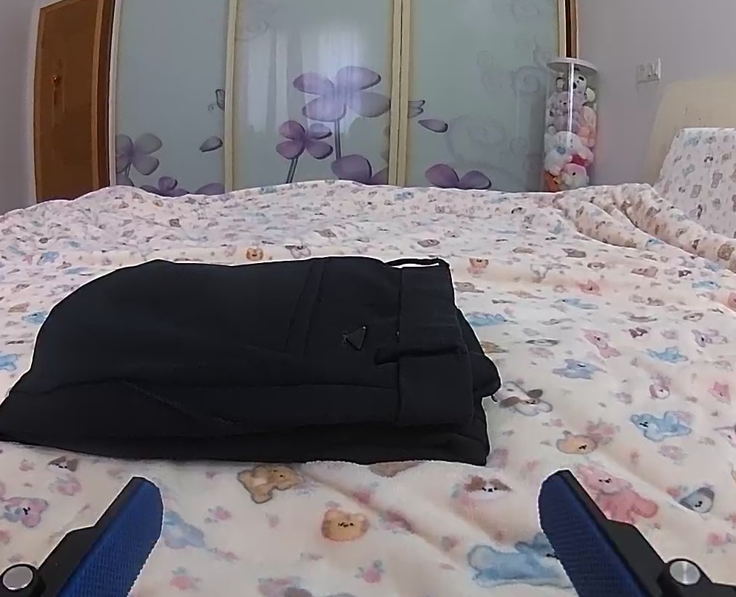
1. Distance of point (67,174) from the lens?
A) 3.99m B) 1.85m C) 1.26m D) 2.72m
D
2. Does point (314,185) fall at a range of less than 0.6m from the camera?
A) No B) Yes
A
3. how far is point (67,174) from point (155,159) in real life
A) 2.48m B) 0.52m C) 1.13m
C
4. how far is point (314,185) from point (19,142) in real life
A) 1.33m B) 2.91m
B
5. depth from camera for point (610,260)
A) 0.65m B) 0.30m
A
